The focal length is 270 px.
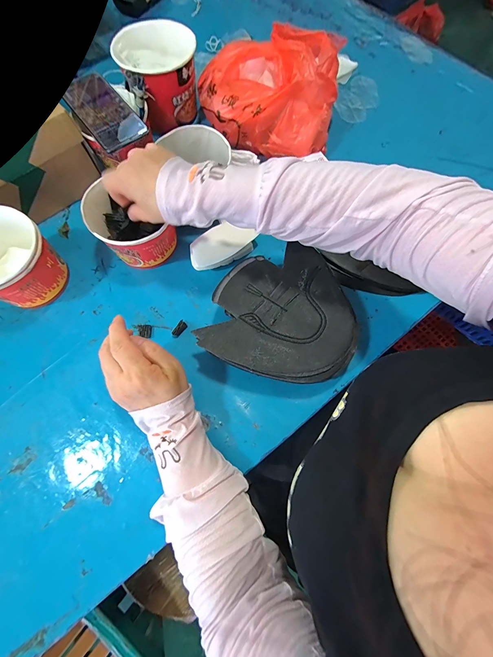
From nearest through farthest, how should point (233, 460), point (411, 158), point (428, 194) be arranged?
1. point (428, 194)
2. point (233, 460)
3. point (411, 158)

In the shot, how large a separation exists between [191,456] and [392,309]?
0.336 meters

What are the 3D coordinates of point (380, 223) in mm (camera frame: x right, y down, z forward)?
(119, -94, 243)

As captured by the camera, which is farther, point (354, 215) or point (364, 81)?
point (364, 81)

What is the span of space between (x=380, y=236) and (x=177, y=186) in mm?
213

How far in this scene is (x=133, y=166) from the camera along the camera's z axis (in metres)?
0.299

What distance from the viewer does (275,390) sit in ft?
1.216

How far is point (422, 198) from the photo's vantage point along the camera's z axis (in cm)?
22.1

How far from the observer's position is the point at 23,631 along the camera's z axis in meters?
0.287

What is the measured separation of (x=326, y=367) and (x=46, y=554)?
385mm

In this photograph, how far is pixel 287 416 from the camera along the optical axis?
14.12 inches

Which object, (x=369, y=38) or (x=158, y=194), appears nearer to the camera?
(x=158, y=194)

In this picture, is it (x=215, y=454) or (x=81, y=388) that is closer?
(x=215, y=454)

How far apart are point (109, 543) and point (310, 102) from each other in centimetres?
66.6

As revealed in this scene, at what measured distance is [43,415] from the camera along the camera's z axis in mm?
359

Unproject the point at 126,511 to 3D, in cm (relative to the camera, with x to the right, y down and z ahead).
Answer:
(-14.2, 21.7, 32.3)

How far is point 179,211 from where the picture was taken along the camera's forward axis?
0.990ft

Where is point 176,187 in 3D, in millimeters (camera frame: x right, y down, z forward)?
(-75, -150, 291)

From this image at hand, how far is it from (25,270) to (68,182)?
0.652 ft

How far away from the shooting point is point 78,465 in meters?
0.339

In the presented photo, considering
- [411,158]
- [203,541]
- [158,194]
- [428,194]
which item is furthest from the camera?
[411,158]

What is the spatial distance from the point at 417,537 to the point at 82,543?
35.0cm

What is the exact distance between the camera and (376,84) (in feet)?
1.847
